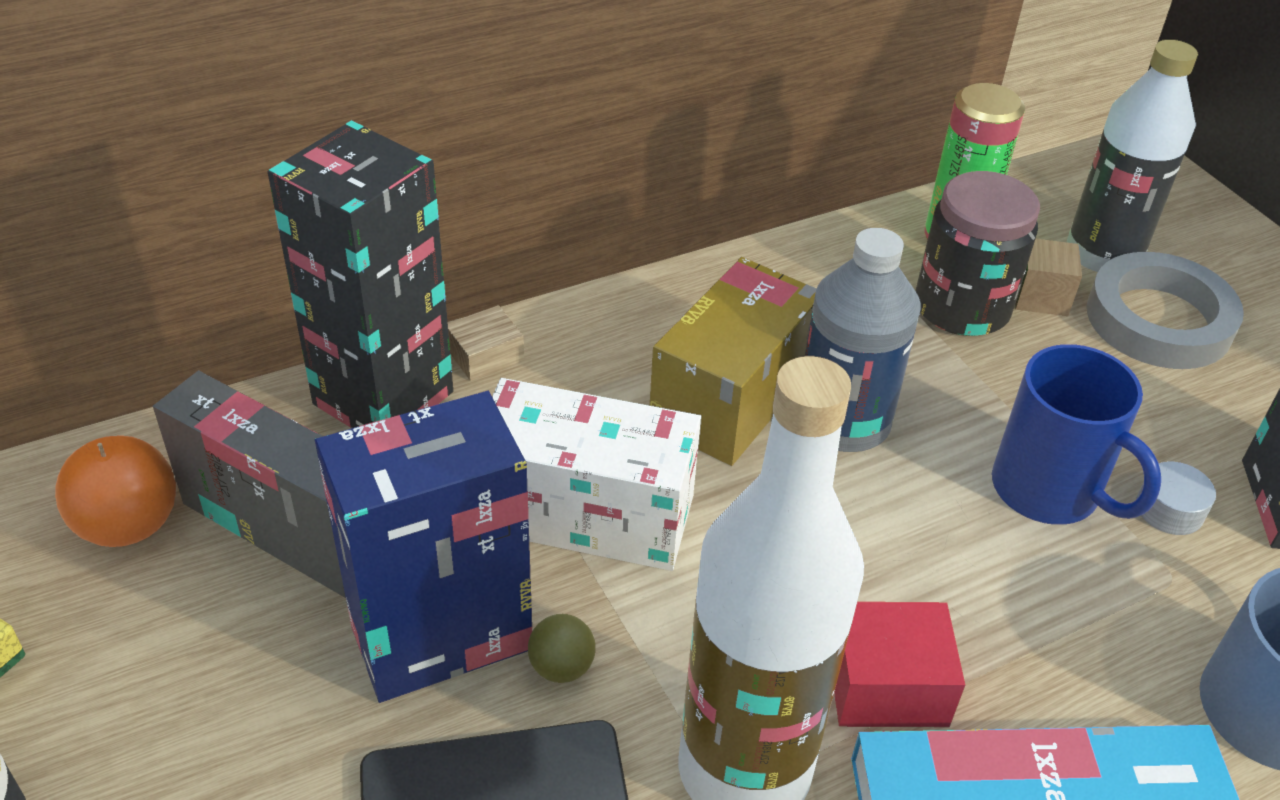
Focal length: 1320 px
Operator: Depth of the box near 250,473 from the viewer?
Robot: Approximately 31.0 inches.
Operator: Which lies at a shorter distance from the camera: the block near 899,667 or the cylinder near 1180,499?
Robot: The block.
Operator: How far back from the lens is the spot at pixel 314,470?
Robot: Approximately 30.4 inches.
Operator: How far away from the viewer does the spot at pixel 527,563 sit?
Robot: Approximately 29.1 inches.
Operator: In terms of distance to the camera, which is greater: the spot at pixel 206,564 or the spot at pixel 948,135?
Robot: The spot at pixel 948,135.
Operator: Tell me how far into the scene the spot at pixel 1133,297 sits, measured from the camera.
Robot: Approximately 41.6 inches.
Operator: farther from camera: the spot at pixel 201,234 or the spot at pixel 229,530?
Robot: The spot at pixel 201,234.
